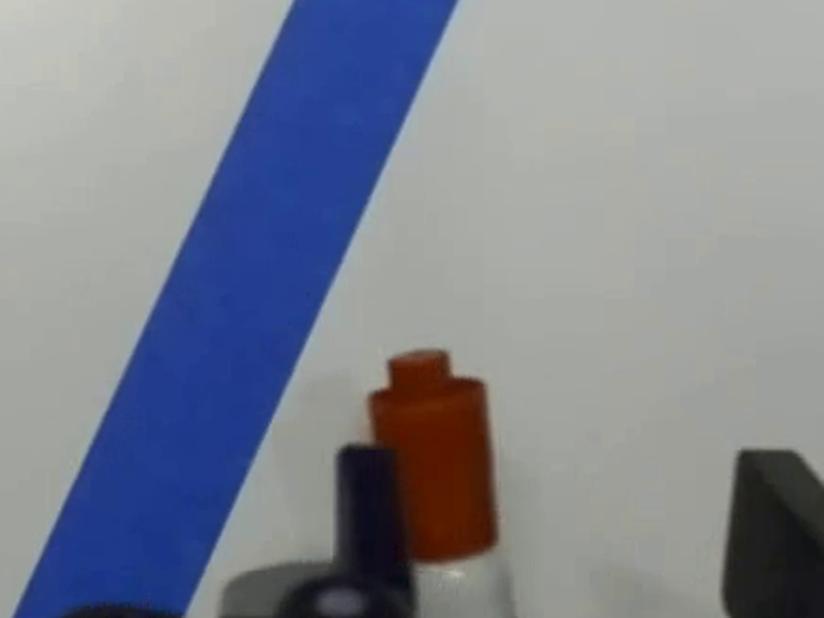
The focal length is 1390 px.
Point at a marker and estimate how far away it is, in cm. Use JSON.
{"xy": [431, 405], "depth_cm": 20.5}
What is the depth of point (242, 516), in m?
0.214
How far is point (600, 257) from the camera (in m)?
0.226
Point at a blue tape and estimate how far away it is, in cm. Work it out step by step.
Location: (222, 339)
Edges: (225, 152), (361, 213)
Size in pixels = √((361 - 225)² + (213 - 152)²) = 149 px
Actual size ≈ 2.3 cm
Distance = focal length × actual size / size in pixels = 1390 × 2.3 / 149 = 21.5 cm
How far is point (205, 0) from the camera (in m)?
0.211
